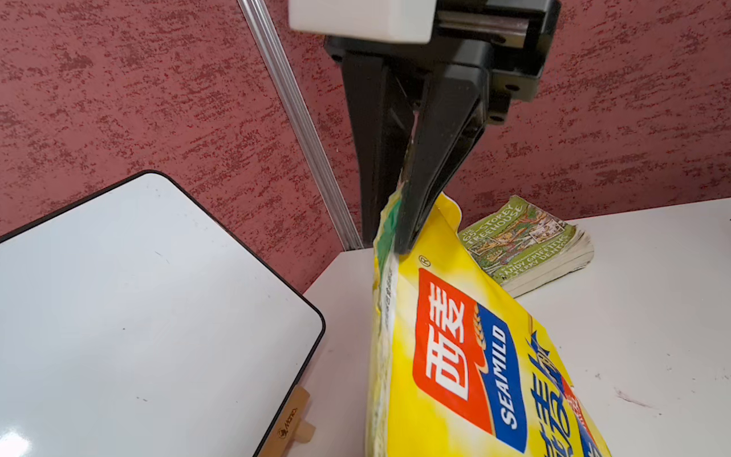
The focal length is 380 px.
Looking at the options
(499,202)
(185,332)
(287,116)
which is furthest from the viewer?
(287,116)

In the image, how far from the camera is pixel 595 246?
54.3cm

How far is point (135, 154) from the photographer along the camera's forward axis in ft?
1.842

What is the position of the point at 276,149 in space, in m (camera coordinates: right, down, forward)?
(-0.181, -0.145, 0.800)

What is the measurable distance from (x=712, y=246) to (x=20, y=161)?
815 millimetres

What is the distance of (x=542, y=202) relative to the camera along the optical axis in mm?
709

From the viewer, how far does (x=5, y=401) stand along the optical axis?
27.8 cm

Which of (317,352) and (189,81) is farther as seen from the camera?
(189,81)

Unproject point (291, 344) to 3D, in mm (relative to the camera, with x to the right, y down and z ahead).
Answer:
(-92, 138, 470)

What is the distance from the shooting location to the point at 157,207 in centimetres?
46.8

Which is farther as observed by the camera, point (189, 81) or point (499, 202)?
point (499, 202)

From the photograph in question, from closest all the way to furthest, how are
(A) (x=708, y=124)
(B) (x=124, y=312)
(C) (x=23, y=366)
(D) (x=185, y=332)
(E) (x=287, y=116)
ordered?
(C) (x=23, y=366), (B) (x=124, y=312), (D) (x=185, y=332), (A) (x=708, y=124), (E) (x=287, y=116)

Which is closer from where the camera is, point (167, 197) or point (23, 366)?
point (23, 366)

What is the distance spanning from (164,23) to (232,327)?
0.475 m

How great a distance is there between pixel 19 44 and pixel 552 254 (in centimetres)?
69.0

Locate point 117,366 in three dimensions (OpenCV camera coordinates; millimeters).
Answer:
(-223, 117, 338)

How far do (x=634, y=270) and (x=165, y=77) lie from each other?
27.89 inches

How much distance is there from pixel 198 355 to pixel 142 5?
50.6 centimetres

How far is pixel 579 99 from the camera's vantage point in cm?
61.5

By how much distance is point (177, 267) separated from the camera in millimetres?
437

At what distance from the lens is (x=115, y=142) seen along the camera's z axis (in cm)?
54.2

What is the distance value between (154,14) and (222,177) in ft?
0.789

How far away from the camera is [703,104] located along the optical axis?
1.804 feet
